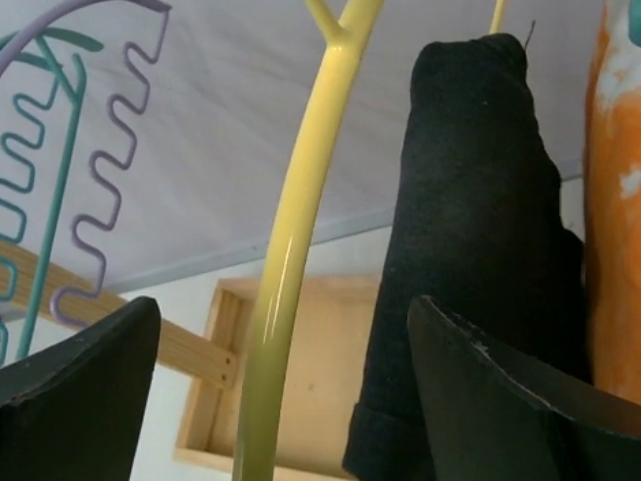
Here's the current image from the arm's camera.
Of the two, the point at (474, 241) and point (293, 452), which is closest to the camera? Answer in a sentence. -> When the point at (474, 241) and point (293, 452) are compared by distance to the camera, the closer is the point at (474, 241).
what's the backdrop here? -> A plain grey-white surface with a light wooden frame or box in front of it.
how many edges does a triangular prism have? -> 9 edges
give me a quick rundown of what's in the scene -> Tilted view between two dark gripper fingers, with a glossy yellow bar up the middle and purple and teal bars with wavy sections on the left. A black piece of fabric hangs right of center, with an orange and white item at the right edge. Behind them are a pale wooden frame or open box and a plain grey-white backdrop.
